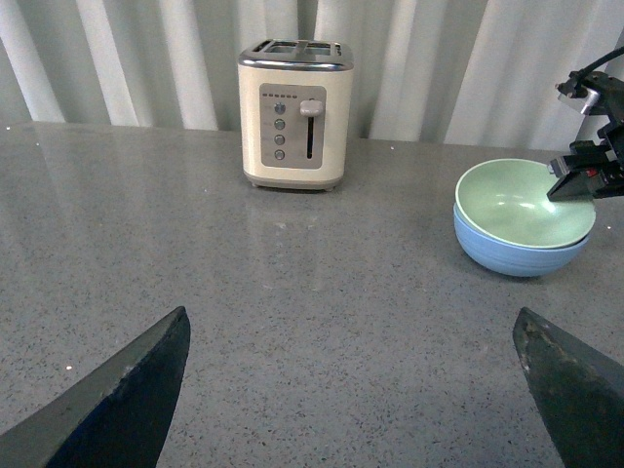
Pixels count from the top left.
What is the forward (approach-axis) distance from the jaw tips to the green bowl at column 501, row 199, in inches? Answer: Around 14.0 in to go.
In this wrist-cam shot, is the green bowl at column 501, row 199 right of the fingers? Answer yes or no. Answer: Yes.
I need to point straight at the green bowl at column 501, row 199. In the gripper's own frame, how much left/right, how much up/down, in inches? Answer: It's 8.8 in right and 4.9 in down.
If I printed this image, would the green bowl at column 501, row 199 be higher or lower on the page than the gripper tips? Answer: The green bowl at column 501, row 199 is higher in the image.
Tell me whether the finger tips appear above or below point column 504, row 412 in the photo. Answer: The finger tips appear above point column 504, row 412 in the photo.
